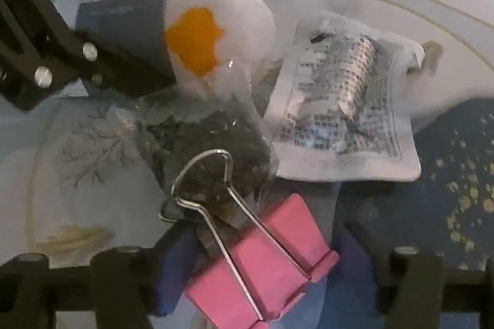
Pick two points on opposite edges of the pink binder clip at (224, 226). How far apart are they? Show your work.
Physical size ≈ 5.5 cm
Endpoints: (177, 176), (296, 302)
Size in the image = √((296 - 177)² + (302 - 176)²) = 173 px
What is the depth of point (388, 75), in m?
0.202
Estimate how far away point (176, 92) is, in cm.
18.2
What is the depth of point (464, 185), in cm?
18.7
